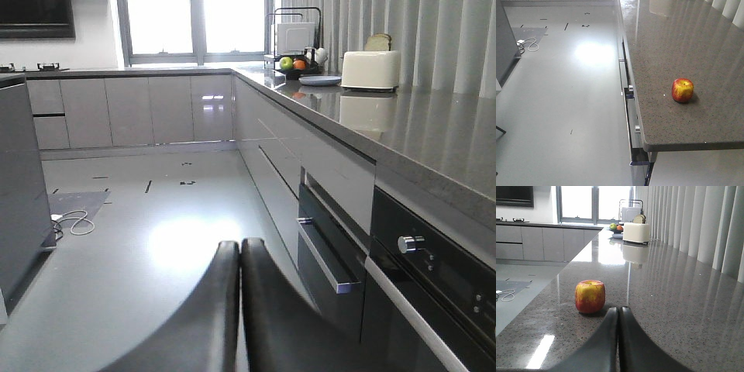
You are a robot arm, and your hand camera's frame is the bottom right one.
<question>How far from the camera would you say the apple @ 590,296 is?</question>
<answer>About 0.40m.</answer>
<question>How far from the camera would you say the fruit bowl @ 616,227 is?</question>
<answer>About 2.41m.</answer>
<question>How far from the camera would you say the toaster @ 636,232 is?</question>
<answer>About 1.62m.</answer>
